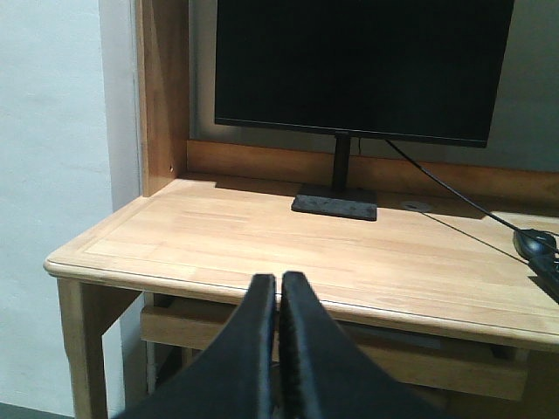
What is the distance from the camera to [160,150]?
910 millimetres

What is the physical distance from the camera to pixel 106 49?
2.644ft

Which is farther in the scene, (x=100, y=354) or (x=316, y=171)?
(x=316, y=171)

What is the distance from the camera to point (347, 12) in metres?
0.792

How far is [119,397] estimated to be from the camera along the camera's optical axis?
105.8 cm

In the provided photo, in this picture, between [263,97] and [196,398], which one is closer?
[196,398]

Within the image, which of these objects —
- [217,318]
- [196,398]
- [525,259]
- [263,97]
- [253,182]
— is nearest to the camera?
[196,398]

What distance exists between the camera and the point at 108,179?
34.44 inches

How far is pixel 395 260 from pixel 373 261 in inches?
1.45

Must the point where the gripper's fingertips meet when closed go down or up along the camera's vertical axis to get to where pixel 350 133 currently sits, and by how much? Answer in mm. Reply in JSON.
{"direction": "up", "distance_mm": 152}

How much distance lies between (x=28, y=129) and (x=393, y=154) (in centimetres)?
78.5

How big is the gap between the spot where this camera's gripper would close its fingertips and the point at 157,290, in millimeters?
510

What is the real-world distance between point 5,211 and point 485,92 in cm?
100.1

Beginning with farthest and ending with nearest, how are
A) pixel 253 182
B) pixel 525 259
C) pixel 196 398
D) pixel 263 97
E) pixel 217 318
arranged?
pixel 253 182, pixel 263 97, pixel 525 259, pixel 217 318, pixel 196 398

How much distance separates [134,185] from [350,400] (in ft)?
3.037

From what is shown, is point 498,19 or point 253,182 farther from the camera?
point 253,182

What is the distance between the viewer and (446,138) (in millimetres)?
824

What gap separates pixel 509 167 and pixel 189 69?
780mm

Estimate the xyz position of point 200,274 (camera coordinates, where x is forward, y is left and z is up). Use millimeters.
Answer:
(604, 112, -111)

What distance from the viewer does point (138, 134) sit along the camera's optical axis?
862mm

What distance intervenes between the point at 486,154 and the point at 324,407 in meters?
1.074

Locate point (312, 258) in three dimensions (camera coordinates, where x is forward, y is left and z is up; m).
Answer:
(0.671, -0.049, -0.099)

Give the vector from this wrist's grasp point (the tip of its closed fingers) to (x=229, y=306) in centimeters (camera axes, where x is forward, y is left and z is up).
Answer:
(49.0, 7.3, -12.8)

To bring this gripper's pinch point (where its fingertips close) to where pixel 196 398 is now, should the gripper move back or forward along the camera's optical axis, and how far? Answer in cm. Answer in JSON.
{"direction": "back", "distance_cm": 5.8}

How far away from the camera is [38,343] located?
41.98 inches

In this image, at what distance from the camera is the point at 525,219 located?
0.900m

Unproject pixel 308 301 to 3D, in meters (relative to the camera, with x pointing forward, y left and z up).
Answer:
(0.099, -0.006, -0.024)
